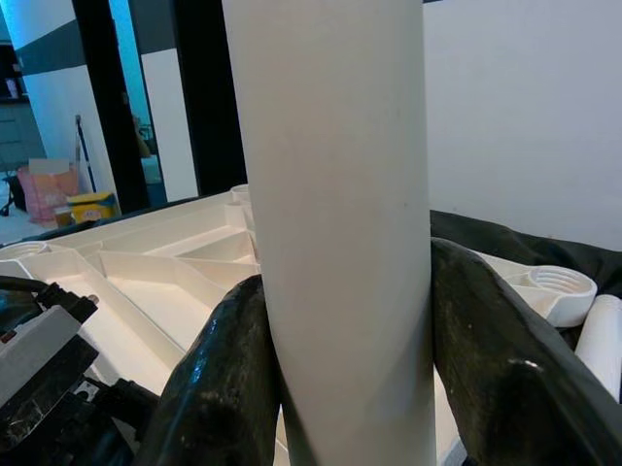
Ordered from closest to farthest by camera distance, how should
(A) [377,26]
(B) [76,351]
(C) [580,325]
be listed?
(A) [377,26] < (B) [76,351] < (C) [580,325]

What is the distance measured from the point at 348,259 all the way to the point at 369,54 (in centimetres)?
3.2

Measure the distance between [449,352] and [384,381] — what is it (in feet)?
0.041

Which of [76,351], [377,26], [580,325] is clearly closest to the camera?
[377,26]

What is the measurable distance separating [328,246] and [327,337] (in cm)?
1.6

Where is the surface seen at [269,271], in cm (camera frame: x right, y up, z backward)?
(-0.8, -0.8, -7.2)

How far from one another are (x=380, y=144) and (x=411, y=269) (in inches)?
0.89

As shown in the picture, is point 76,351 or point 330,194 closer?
point 330,194

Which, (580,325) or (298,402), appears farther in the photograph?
(580,325)

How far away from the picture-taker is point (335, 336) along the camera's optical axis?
0.223ft

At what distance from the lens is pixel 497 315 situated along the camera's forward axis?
61mm

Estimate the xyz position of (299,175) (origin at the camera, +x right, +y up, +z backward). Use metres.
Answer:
(-0.002, 0.009, -0.064)

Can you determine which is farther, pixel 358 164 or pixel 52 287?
pixel 52 287

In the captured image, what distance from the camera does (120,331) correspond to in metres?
0.311

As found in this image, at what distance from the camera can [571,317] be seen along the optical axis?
12.28 inches

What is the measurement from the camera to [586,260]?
0.438 meters

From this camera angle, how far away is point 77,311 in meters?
0.140

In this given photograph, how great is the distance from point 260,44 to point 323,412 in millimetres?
64

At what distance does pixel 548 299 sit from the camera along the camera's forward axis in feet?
1.005

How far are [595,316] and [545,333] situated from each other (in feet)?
1.045

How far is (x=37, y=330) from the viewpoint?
11.8 centimetres

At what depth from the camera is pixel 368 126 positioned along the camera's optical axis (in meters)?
0.062

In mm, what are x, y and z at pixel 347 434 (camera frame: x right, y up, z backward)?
(7, -38, -73)
